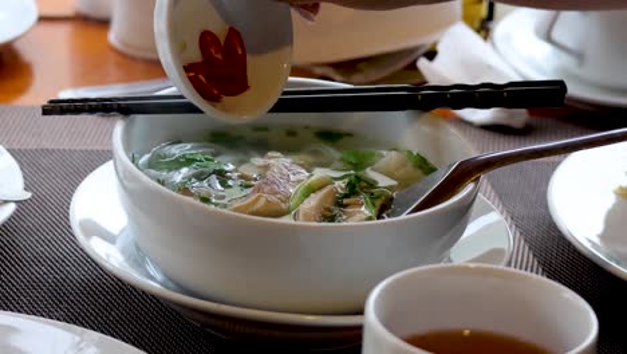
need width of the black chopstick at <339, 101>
0.4 inches

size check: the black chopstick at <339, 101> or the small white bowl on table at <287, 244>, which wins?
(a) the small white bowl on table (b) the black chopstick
(b)

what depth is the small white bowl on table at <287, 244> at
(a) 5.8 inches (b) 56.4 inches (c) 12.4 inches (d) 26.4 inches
(d)

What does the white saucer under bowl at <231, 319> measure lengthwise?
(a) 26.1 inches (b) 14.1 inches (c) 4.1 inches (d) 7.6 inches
(d)

